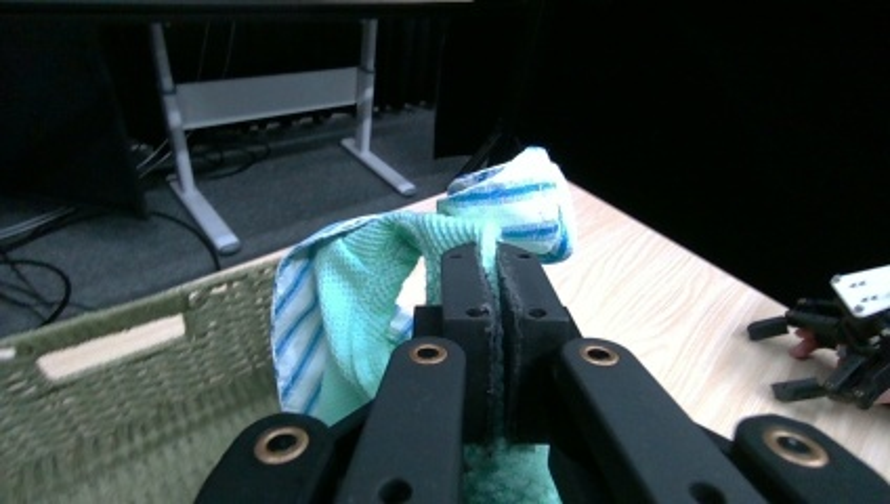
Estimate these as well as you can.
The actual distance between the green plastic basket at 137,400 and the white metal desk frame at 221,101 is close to 150 cm.
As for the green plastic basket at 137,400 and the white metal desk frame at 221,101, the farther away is the white metal desk frame.
